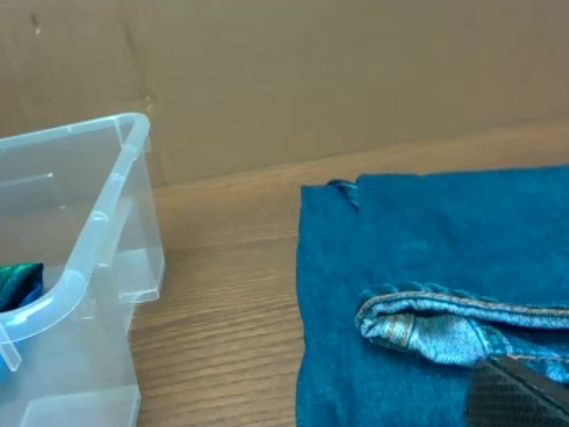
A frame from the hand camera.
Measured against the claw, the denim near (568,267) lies right.
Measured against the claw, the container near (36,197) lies left.
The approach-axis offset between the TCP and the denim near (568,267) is 8 inches.
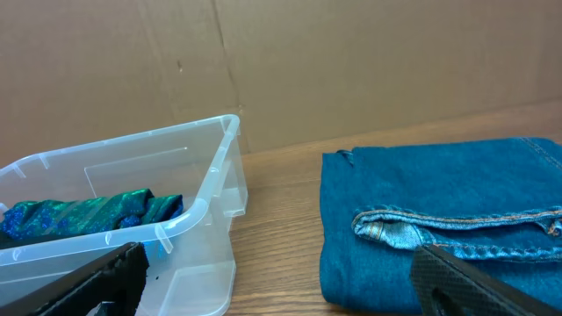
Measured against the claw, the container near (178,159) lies left.
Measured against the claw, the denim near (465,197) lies right.
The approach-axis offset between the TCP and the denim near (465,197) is 8 inches.
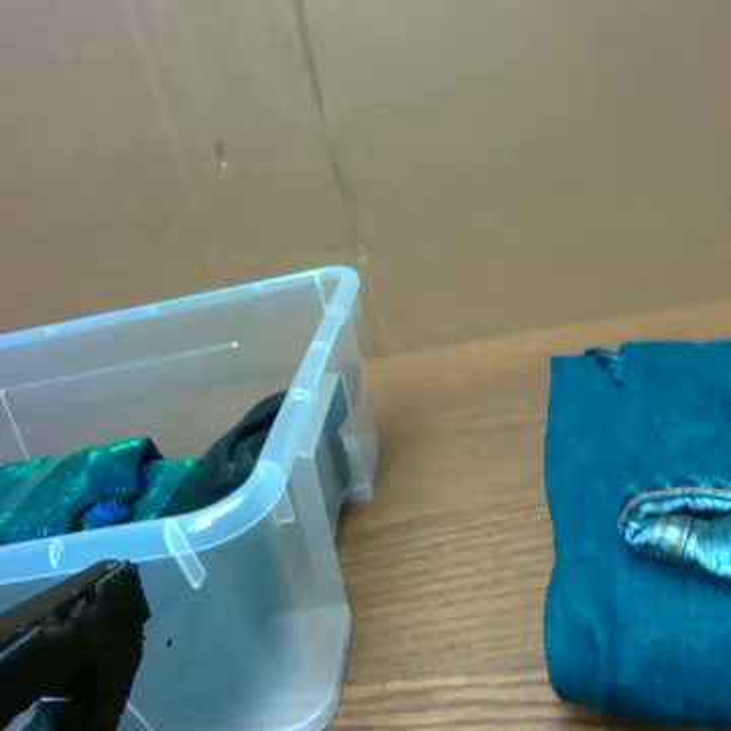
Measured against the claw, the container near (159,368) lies left.
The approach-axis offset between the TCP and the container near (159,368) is 14 inches.
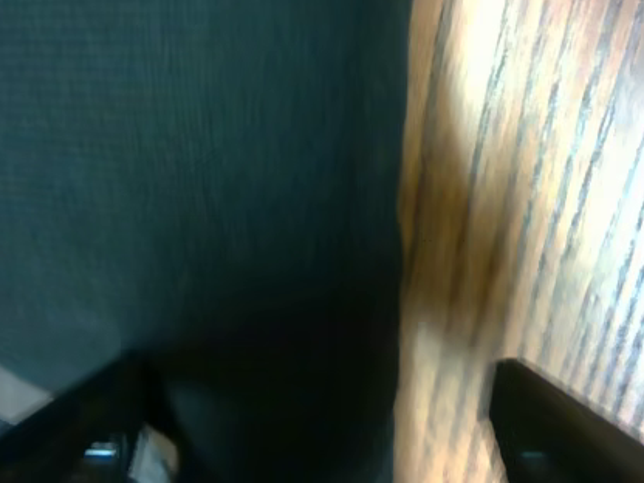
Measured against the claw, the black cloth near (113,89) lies left.
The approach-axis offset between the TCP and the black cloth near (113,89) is 1 inch.
